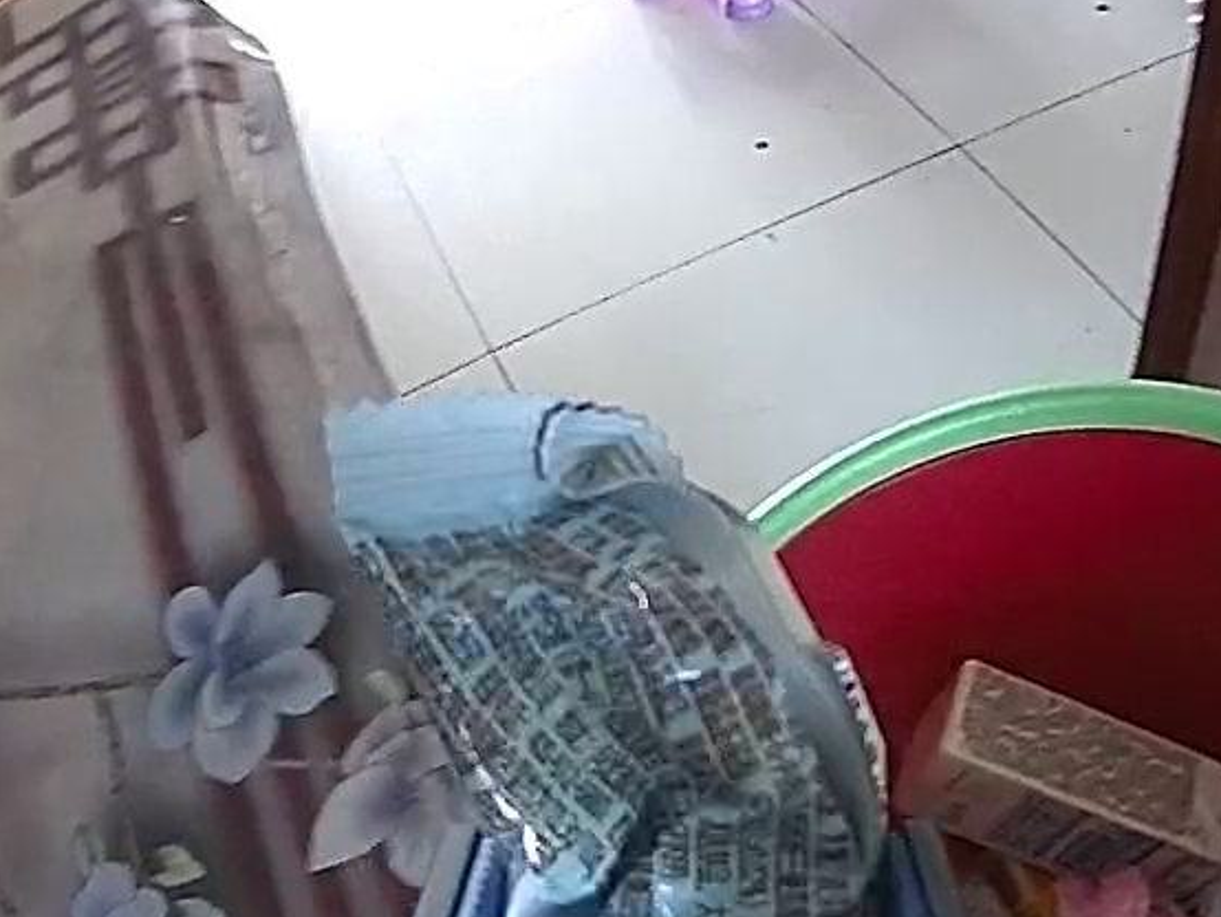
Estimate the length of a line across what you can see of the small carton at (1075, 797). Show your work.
Real size ≈ 5.4 cm
Edge pixels: (1047, 867), (1108, 716)
Size in the image = √((1108 − 1047)² + (867 − 716)²) = 163 px
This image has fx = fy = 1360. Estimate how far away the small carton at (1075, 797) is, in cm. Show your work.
Depth = focal length × real size / size in the image = 1360 × 5.4 / 163 = 45.1 cm
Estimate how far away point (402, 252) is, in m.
1.588
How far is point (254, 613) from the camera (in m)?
0.353
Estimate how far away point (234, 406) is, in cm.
40.3
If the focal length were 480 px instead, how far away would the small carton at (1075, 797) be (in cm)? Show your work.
Depth = focal length × real size / size in the image = 480 × 5.4 / 163 = 15.9 cm
